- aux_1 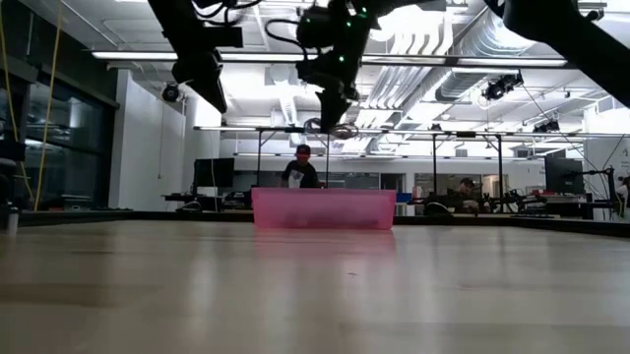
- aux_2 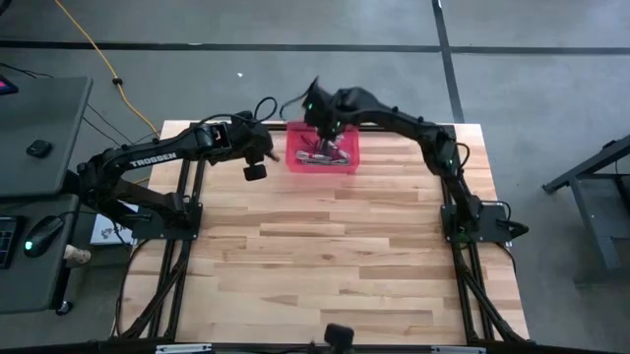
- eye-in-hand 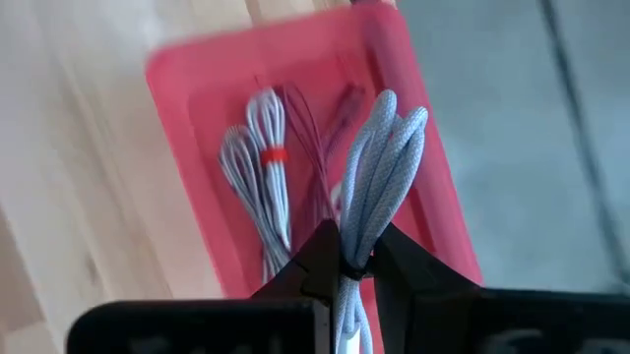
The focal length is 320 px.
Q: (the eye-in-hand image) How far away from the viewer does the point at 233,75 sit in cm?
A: 27.4
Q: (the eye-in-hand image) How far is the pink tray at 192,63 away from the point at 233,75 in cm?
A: 3.4
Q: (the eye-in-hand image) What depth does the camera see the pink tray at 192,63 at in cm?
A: 26.5
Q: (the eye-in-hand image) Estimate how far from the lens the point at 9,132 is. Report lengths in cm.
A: 23.4
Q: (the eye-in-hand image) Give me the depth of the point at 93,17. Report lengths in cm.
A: 24.8
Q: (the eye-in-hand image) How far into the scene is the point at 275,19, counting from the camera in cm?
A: 28.4
